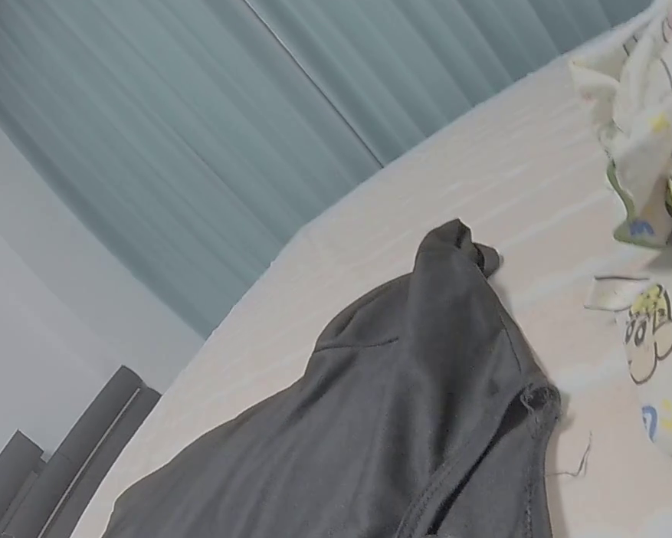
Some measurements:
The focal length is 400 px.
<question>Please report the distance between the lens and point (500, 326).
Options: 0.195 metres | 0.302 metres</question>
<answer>0.195 metres</answer>
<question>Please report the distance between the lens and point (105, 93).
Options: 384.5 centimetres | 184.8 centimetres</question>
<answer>184.8 centimetres</answer>
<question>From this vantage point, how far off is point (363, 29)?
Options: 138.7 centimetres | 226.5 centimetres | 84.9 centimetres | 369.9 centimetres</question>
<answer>138.7 centimetres</answer>
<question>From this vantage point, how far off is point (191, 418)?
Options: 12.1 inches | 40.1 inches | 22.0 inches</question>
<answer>22.0 inches</answer>
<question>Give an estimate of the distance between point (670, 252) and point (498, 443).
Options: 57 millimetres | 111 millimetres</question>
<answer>111 millimetres</answer>
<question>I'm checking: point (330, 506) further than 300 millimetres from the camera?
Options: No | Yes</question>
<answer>No</answer>
